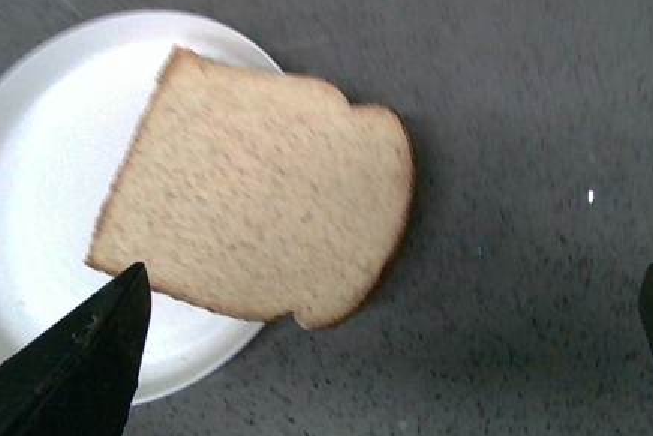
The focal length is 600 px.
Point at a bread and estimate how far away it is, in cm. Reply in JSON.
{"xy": [262, 192], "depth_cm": 25.0}
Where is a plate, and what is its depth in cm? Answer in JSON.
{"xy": [36, 155], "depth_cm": 30.6}
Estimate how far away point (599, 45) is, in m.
0.282
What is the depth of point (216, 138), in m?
0.266
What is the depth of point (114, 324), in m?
0.084
